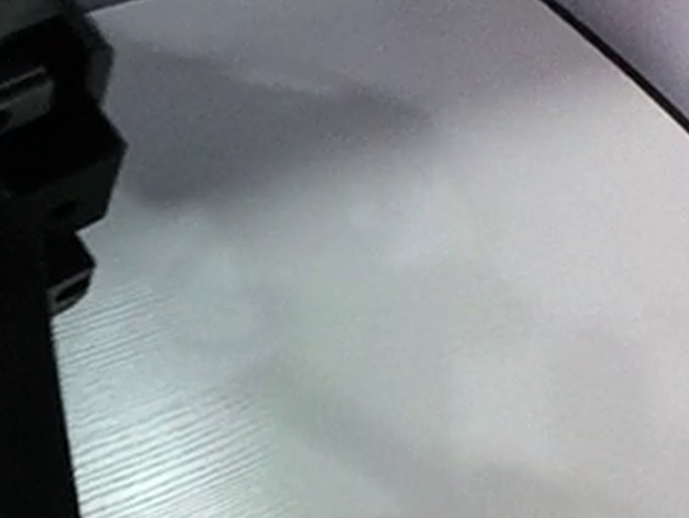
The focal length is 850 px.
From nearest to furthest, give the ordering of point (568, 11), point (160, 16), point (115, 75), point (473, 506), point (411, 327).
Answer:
point (473, 506), point (411, 327), point (115, 75), point (160, 16), point (568, 11)

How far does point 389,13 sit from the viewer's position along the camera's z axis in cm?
69.0

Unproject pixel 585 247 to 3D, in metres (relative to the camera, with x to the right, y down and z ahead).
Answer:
(0.156, -0.009, 0.536)

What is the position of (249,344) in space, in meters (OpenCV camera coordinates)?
(-0.051, 0.046, 0.458)

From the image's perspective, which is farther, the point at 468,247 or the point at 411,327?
the point at 468,247

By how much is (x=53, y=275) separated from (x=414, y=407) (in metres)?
0.32

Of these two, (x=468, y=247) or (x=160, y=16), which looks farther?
(x=160, y=16)

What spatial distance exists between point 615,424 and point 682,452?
43 mm

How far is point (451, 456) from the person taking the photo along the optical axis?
0.43 metres

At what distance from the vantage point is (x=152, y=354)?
0.45m

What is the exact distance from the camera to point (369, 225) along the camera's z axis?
1.728ft

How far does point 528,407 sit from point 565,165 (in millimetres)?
204

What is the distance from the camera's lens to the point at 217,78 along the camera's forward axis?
60.9 centimetres

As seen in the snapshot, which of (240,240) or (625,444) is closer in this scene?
(625,444)

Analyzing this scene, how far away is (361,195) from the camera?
54.2cm

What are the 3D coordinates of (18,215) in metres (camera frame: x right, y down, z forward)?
(-0.039, -0.006, 0.098)

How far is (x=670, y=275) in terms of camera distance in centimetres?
53.2

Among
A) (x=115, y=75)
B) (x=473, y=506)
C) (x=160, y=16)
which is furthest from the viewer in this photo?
(x=160, y=16)

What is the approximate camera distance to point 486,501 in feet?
1.35

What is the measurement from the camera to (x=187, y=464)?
406 mm

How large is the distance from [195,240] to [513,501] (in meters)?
0.24

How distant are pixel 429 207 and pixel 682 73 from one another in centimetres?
27.6

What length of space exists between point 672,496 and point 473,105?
313 mm
